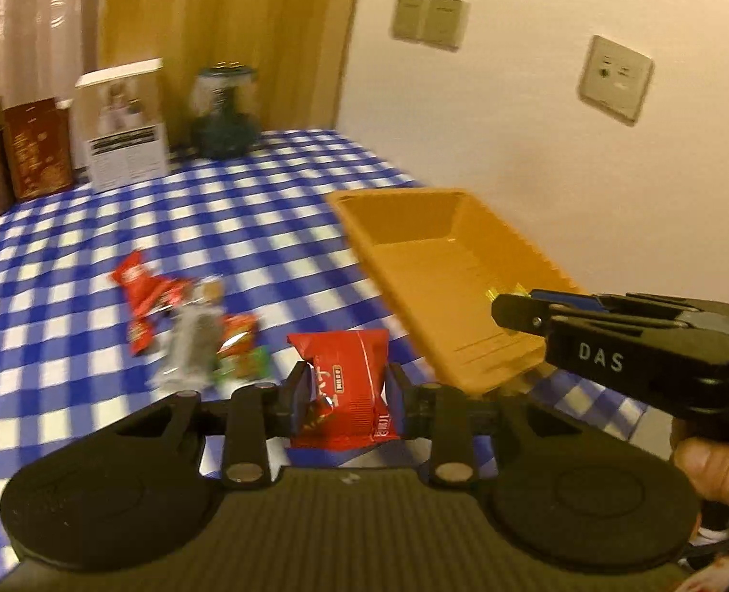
Would you say the orange tray at pixel (436, 272) sits under 70 cm away from the camera? yes
Give me the range from the camera to the red snack packet at pixel (347, 387). Give it in centimetres. Tell me briefly. Depth: 13.7 cm.
which one closer to camera, the spot at pixel (184, 329) or the spot at pixel (249, 254)? Tell me briefly. I'd say the spot at pixel (184, 329).
Can you see whether the spot at pixel (338, 59) or the spot at pixel (99, 160) is farther from the camera? Tell me briefly. It's the spot at pixel (338, 59).
Which is at less depth: the spot at pixel (514, 476) or the spot at pixel (635, 212)? Tell me briefly. Pretty sure it's the spot at pixel (514, 476).
Range to the spot at pixel (188, 142)? Give it in centimetres. Tell me briefly. Maybe 59.0 cm.
